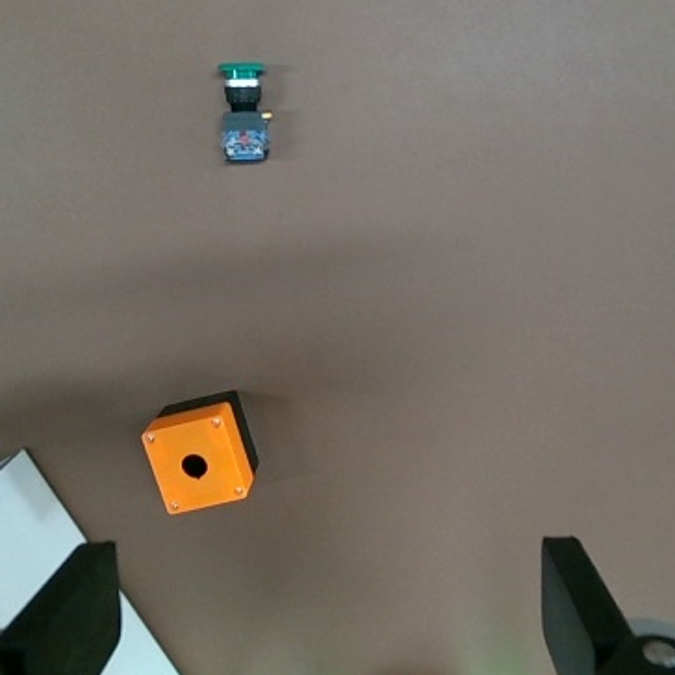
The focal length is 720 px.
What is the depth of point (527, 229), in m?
0.622
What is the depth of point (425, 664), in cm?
71.9
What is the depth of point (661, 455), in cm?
66.6
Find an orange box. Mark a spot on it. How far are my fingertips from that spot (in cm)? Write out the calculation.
Where the fingertips would meet: at (331, 551), depth: about 16.4 cm
Orange box: at (199, 445), depth: about 60.5 cm
Ahead = object depth - fingertip depth = 60.5 - 16.4 = 44.1 cm
Right of the fingertips: about -14.1 cm
Down from the fingertips: about 7.2 cm
Total distance = sqrt(ahead^2 + right^2 + down^2) = sqrt(44.1^2 + (-14.1)^2 + 7.2^2) = 46.9 cm
